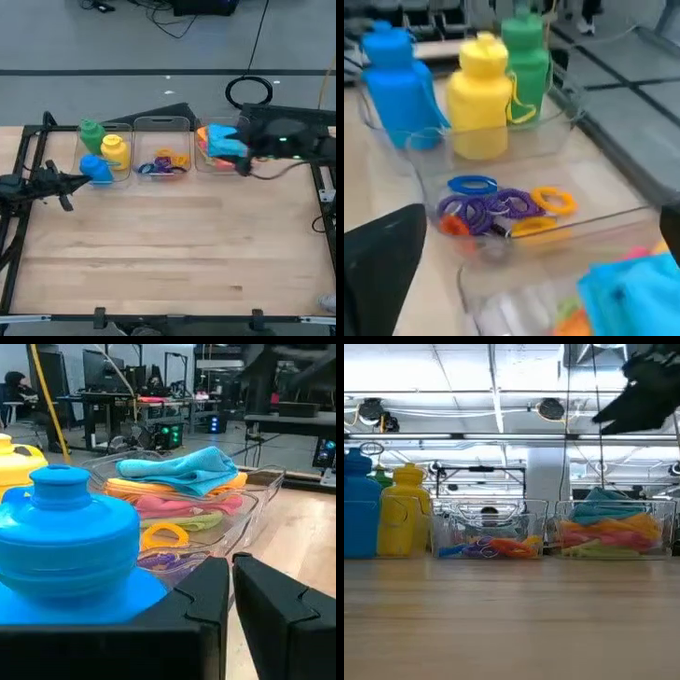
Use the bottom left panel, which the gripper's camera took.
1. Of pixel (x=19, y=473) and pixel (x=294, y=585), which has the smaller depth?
pixel (x=294, y=585)
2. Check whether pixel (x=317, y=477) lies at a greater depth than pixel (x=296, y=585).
Yes
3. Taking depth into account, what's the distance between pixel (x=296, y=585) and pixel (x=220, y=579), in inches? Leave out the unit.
0.8
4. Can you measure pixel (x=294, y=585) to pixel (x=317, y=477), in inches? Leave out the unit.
24.2
